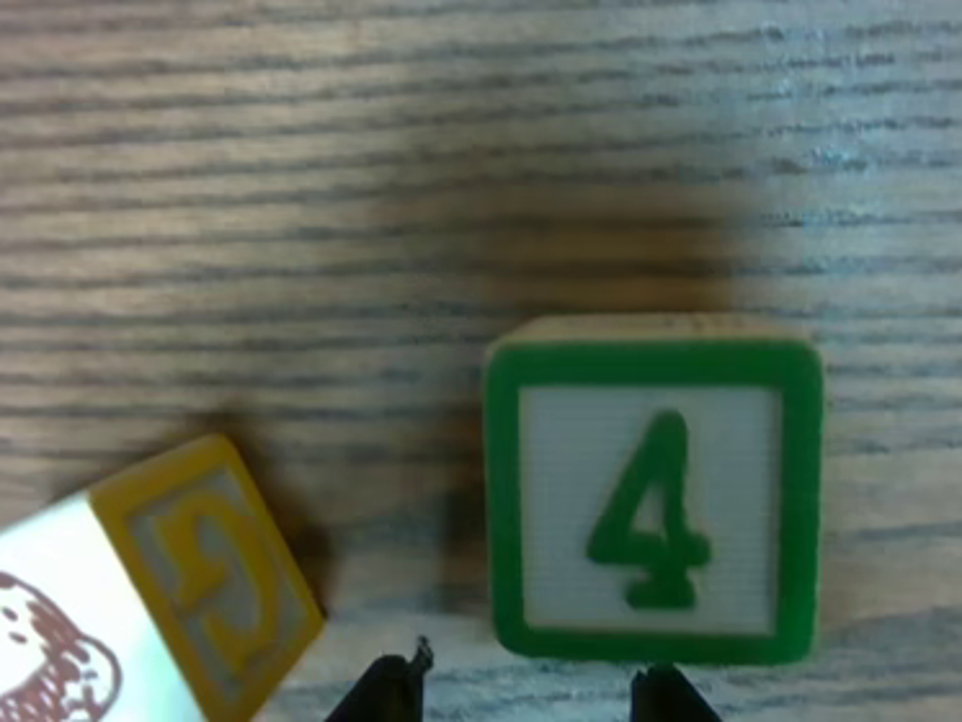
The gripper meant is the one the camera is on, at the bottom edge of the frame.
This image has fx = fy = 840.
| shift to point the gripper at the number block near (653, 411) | right: 0.9 cm and up: 4.0 cm |
